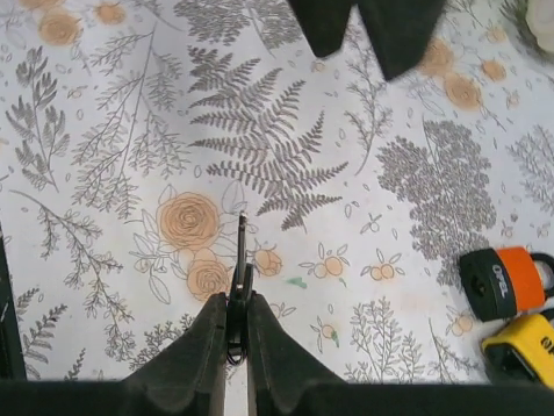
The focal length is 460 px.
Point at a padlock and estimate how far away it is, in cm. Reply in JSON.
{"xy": [501, 280], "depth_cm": 28.2}
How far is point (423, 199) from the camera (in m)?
0.322
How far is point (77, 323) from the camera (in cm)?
26.9
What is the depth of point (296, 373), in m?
0.083
